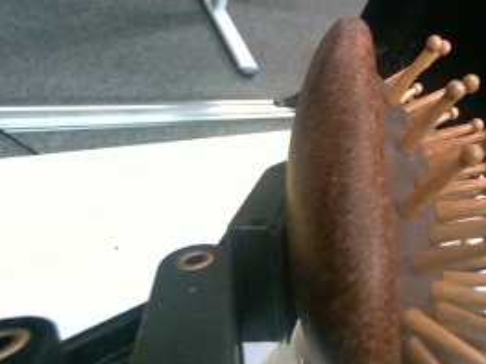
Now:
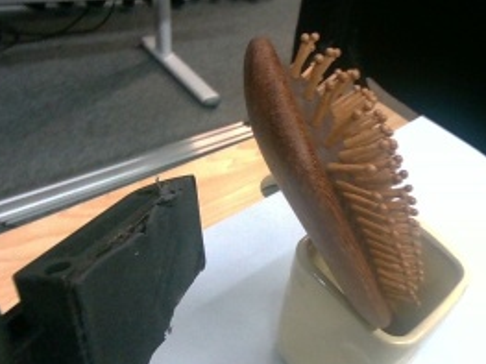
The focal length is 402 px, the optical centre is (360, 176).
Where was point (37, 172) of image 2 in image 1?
[54, 89]
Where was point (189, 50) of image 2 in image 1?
[243, 14]
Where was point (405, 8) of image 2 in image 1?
[471, 37]
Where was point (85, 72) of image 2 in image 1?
[134, 5]
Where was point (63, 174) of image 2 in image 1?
[78, 99]
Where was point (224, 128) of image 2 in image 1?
[253, 101]
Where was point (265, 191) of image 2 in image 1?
hidden
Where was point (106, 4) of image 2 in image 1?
out of view
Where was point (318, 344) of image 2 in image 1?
out of view
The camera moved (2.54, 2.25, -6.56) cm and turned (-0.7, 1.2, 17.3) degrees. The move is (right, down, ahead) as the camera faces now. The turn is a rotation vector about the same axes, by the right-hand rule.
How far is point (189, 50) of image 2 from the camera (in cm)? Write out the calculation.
In image 1: (243, 14)
Lens distortion: small
Without the rotation = (243, 14) rotated by (0.7, -1.2, -17.3) degrees = (189, 51)
Shift in y = 51 - 50 = 1 px, too small to triangulate
Depth: about 173.5 cm
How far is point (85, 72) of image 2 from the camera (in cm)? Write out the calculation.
In image 1: (134, 5)
Lens distortion: small
Without the rotation = (134, 5) rotated by (0.7, -1.2, -17.3) degrees = (80, 75)
Shift in x = 80 - 85 = -5 px, too small to triangulate
Depth: about 145.1 cm
